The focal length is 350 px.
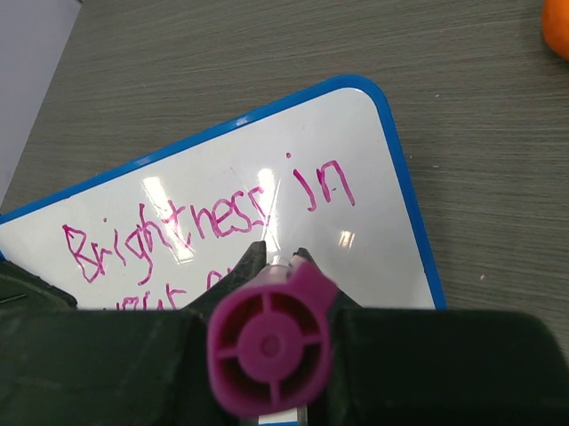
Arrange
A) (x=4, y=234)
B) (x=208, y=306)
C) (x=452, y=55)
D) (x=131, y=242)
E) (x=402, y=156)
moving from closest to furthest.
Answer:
1. (x=208, y=306)
2. (x=402, y=156)
3. (x=131, y=242)
4. (x=4, y=234)
5. (x=452, y=55)

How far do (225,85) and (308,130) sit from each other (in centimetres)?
26.8

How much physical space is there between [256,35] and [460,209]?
0.30 m

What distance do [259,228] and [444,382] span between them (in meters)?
0.17

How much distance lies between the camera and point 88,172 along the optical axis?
0.49 m

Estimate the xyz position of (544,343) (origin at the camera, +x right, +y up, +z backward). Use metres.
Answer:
(0.024, -0.012, -0.033)

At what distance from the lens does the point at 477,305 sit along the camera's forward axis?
233 millimetres

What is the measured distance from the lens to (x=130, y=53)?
52.8cm

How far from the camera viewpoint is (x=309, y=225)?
192mm

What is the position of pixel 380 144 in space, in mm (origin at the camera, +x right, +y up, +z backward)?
(46, 34, -170)

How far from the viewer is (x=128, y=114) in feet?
1.59

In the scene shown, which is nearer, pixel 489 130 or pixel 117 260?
pixel 117 260

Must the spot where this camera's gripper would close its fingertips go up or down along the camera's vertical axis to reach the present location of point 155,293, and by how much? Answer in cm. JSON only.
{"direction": "down", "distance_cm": 3.7}

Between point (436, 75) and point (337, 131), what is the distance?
174 mm

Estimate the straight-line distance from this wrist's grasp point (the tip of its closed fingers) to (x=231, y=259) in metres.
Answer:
0.07

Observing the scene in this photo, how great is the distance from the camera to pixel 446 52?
0.29 metres

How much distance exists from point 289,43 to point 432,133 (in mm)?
194

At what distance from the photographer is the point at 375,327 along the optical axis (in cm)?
3.3

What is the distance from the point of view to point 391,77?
0.31 m

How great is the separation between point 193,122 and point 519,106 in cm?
32.8

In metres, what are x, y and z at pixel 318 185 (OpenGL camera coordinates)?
(0.017, 0.015, -0.184)

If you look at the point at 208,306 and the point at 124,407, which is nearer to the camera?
the point at 124,407

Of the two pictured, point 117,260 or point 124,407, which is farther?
point 117,260

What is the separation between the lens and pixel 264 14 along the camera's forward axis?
0.41 m

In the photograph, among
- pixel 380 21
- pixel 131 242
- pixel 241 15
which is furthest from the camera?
pixel 241 15

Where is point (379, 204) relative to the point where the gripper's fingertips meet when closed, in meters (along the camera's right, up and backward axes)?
(0.051, 0.022, -0.029)

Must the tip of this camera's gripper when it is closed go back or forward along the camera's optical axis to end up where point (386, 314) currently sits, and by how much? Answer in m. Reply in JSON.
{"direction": "back", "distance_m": 0.115}
